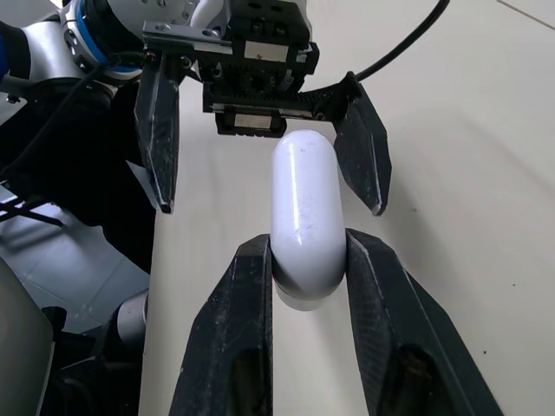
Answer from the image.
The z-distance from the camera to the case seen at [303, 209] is 9.0 cm.
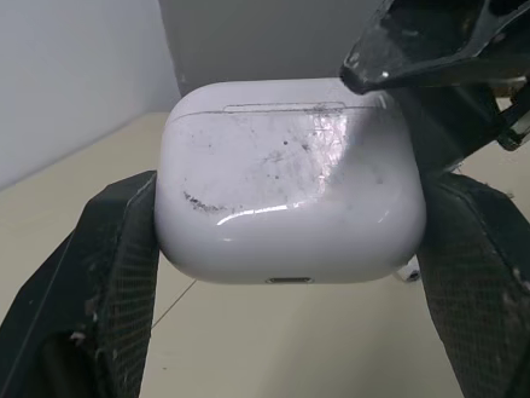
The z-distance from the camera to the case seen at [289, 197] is 8.4 cm.
